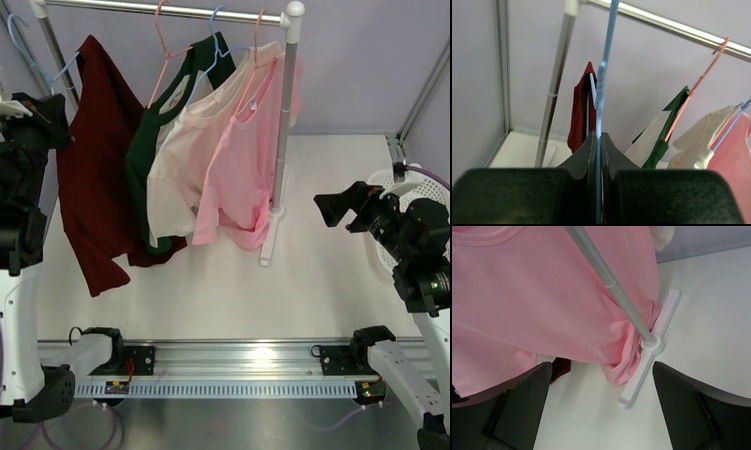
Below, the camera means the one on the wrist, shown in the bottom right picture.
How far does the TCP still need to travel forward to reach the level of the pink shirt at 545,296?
18 centimeters ahead.

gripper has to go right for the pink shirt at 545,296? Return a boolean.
False

